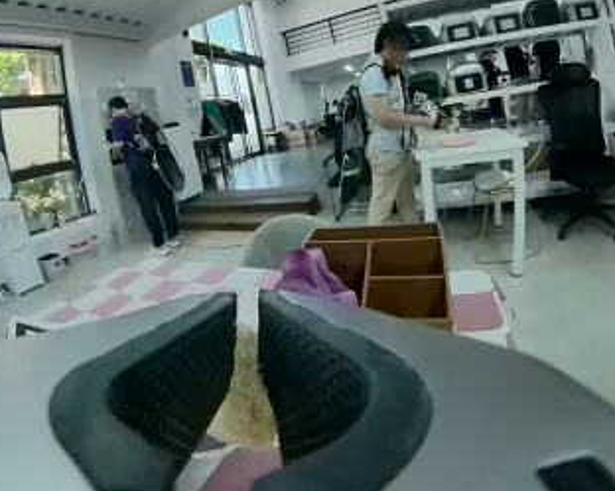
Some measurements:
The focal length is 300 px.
1. Tell me the distance between pixel (464, 261) and pixel (300, 95). Measure in feet.
14.5 feet
2. Checking: how far is pixel (89, 249) from my camera right now? Measure in feet.
9.1 feet
3. Camera distance of pixel (300, 95)? Measure in feet.
16.8 feet
4. What's the front-to-back distance from pixel (460, 206) to pixel (308, 129), relative to the camera? Measure in feet.
9.5 feet
